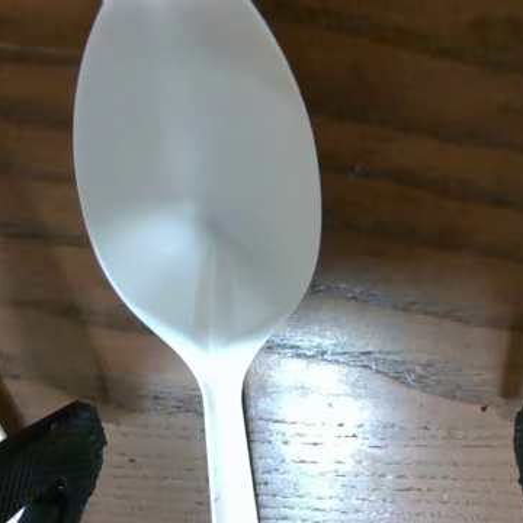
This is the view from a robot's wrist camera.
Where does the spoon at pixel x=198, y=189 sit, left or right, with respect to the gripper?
Left
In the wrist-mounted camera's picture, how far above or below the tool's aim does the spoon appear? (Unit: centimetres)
Up by 4.9 cm
